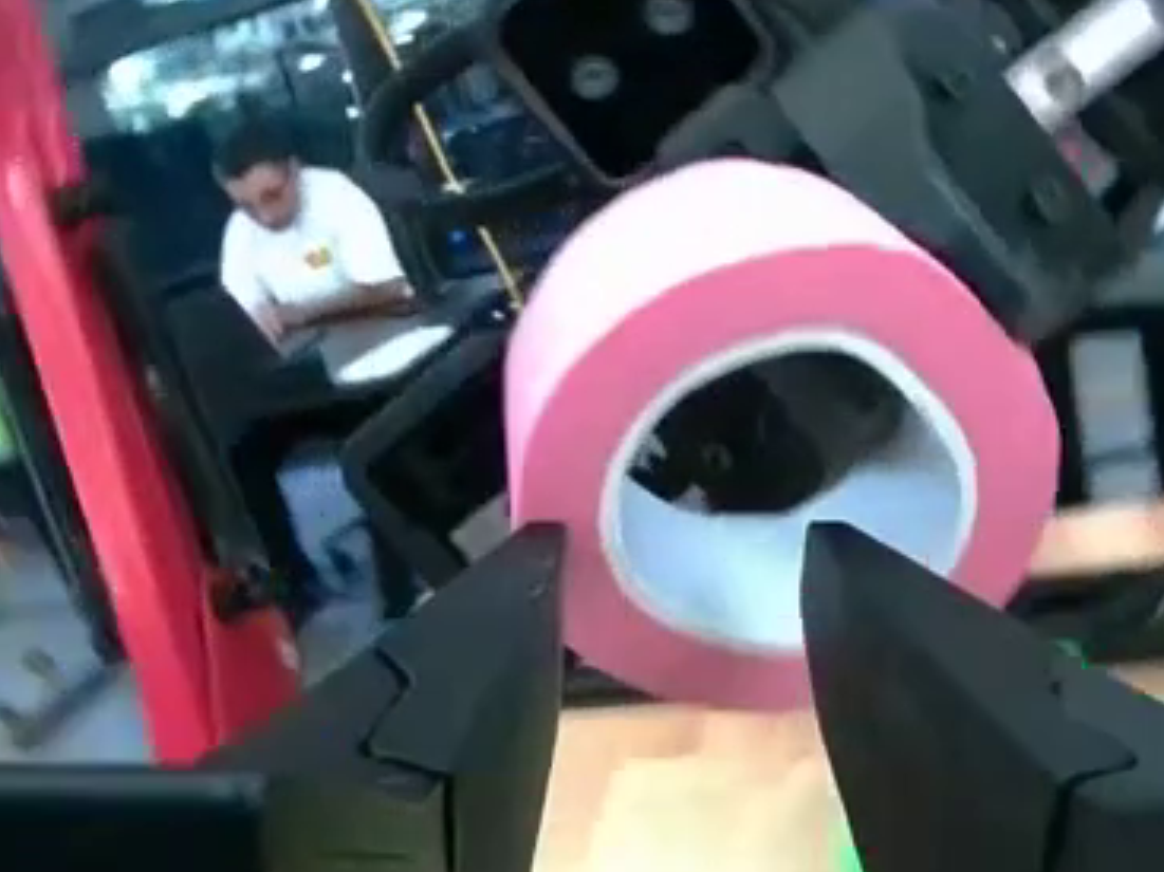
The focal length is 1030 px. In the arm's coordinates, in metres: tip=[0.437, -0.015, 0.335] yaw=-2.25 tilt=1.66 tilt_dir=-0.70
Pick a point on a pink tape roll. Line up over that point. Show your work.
Pink tape roll: pixel (734, 267)
Spot straight below the gripper: (678, 566)
Offset right in the image ≈ 0.012 m
Offset up in the image ≈ 0.002 m
Image right, in the arm's axes = (cos(yaw), sin(yaw)) = (cos(-2.25), sin(-2.25)) = (-0.628, -0.778)
Image up, in the arm's axes = (-sin(yaw), cos(yaw)) = (0.778, -0.628)
Move = offset right × image right + offset up × image up = 0.012 × (-0.628, -0.778) + 0.002 × (0.778, -0.628) = (-0.006, -0.011) m
Goal = tip + move = (0.437, -0.015) + (-0.006, -0.011) = (0.431, -0.026) m
Length of the move = √((-0.006)² + (-0.011)²) = 0.013 m
Already lined up (within 0.02 m)? 0.013 < 0.02, so yes
